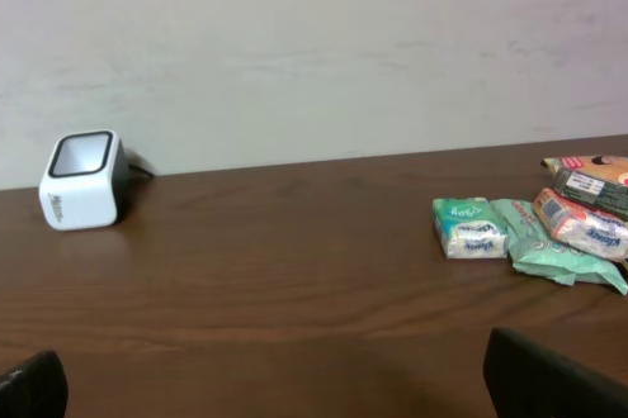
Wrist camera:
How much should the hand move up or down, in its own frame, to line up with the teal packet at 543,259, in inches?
Down: 4 in.
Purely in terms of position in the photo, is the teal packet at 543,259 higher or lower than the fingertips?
Higher.
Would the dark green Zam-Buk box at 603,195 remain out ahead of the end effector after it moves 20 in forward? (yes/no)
No.
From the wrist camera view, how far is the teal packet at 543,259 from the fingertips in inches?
13 in.
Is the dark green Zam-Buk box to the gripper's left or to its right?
Right.
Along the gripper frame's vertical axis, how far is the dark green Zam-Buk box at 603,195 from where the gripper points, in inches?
Down: 2 in.
